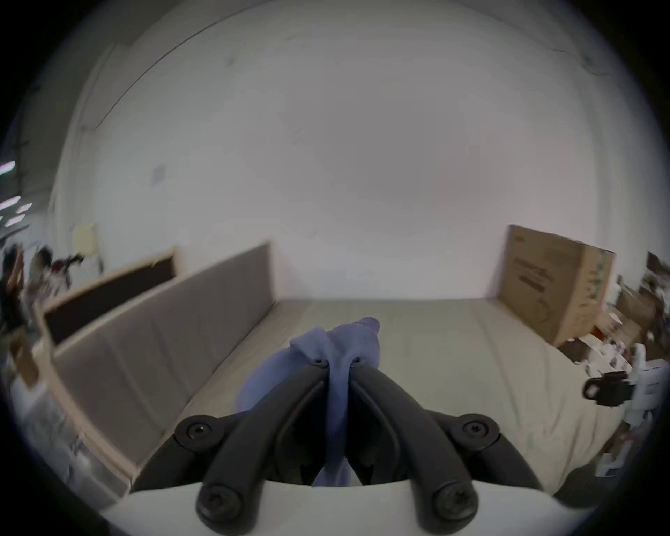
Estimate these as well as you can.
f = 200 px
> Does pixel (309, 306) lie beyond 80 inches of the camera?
Nope
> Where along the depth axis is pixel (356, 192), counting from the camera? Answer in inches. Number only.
40.4
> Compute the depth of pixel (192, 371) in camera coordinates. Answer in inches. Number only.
18.7
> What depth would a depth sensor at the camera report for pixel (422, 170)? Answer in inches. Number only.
37.2
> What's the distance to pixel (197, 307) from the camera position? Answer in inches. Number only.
21.7
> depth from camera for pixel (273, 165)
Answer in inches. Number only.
40.7
